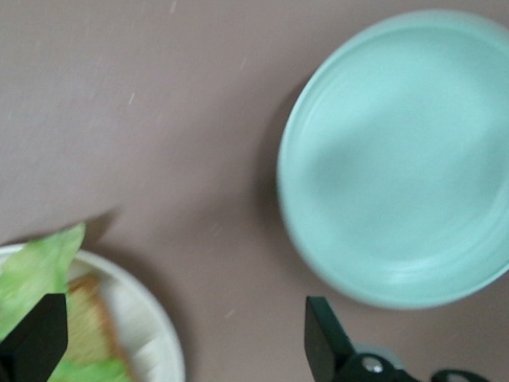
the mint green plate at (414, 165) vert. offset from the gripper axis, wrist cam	up 3.8 cm
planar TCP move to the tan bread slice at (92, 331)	left 7.5 cm; down 7.4 cm
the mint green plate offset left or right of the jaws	right 15.5 cm
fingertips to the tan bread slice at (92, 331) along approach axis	10.9 cm
